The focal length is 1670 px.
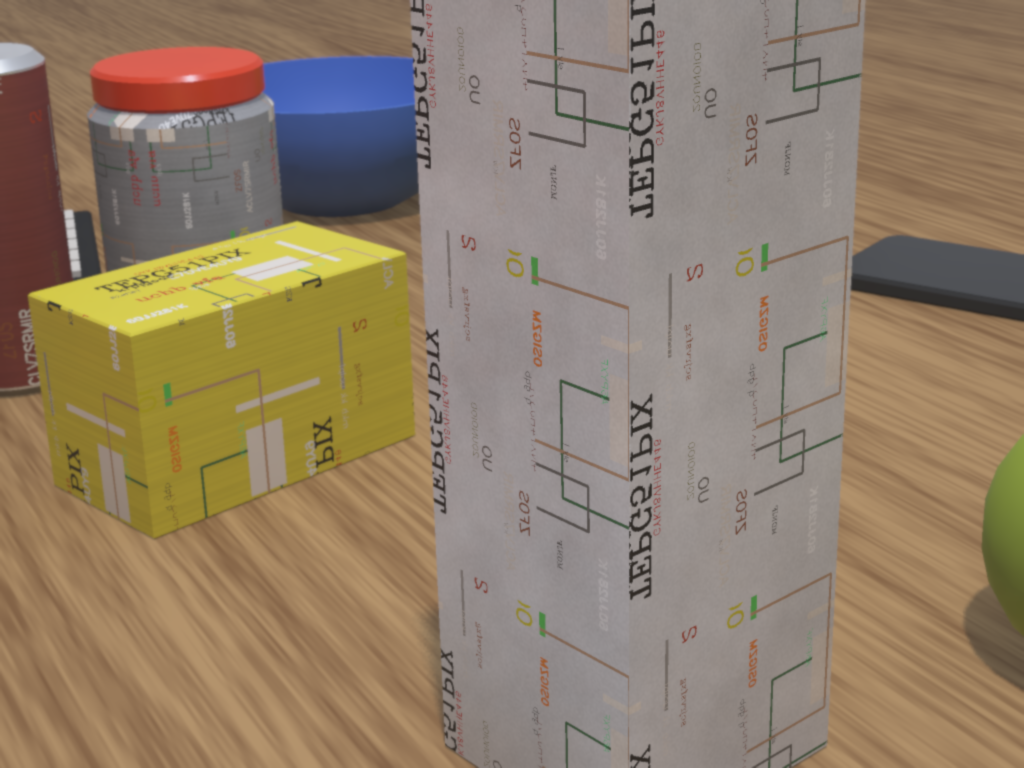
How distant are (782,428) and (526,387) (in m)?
0.061

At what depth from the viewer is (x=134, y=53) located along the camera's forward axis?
28.71 inches

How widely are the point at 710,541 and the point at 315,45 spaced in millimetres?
1102

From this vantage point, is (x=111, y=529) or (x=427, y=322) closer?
(x=427, y=322)

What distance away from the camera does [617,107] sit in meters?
0.323

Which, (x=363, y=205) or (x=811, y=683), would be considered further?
(x=363, y=205)

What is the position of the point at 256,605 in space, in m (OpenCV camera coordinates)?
(-0.078, 0.067, 0.507)

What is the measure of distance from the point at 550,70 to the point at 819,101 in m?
0.063

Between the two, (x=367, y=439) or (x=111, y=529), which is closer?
(x=111, y=529)

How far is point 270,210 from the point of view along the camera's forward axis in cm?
71.8

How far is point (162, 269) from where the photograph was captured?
1.923ft

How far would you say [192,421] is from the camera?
549 mm

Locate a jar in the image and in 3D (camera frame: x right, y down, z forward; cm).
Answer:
(181,151), at (-13.5, -9.5, 68.3)

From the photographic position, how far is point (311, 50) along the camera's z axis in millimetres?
1386

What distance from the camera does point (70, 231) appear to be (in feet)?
2.739

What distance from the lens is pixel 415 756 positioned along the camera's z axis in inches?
16.95

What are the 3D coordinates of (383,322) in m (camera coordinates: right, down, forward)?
(-0.046, -0.022, 0.599)

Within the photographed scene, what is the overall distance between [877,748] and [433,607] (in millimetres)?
142
